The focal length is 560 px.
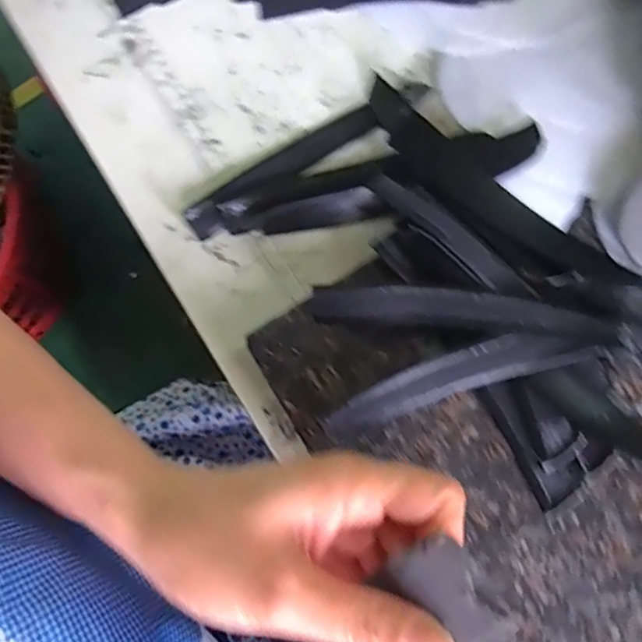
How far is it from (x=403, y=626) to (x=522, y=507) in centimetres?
11.8

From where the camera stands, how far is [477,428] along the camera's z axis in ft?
0.963

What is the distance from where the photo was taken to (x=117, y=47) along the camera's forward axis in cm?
38.1

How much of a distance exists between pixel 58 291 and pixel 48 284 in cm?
2.3

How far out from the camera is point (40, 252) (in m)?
1.005

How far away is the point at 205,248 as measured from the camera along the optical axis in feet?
1.145

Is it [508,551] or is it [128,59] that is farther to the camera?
[128,59]

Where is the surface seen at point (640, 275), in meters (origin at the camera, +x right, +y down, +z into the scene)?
(0.169, -0.024, 0.297)

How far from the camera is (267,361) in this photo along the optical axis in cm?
30.9

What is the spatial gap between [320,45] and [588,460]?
11.58 inches

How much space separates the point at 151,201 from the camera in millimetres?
358

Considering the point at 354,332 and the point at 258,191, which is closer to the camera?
the point at 354,332

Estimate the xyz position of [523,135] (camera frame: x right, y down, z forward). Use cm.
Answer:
(11.1, -10.2, 30.8)

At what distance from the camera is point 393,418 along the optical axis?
0.289m

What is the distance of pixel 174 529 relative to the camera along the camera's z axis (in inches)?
7.98

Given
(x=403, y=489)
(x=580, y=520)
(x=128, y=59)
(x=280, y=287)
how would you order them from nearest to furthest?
(x=403, y=489), (x=580, y=520), (x=280, y=287), (x=128, y=59)

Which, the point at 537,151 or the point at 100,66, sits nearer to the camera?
the point at 537,151

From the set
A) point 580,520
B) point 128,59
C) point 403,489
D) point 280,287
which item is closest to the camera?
point 403,489

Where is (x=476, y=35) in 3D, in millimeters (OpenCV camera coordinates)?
(96, -177, 348)

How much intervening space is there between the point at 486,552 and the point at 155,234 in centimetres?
26.2

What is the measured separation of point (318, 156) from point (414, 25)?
0.107 meters

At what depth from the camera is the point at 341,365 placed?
0.306 m

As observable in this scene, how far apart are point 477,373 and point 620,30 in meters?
0.217
